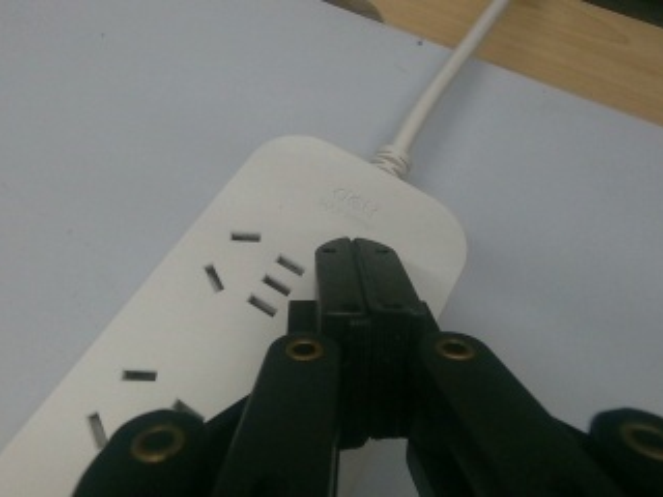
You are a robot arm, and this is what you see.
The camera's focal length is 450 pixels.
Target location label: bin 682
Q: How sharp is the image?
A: It is slightly soft and grainy, but the main objects are clear.
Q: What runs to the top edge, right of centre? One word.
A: Cable
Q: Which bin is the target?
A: Bin 682
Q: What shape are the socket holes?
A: They are narrow rectangular slots.
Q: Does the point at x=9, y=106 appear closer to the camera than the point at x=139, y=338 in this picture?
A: no
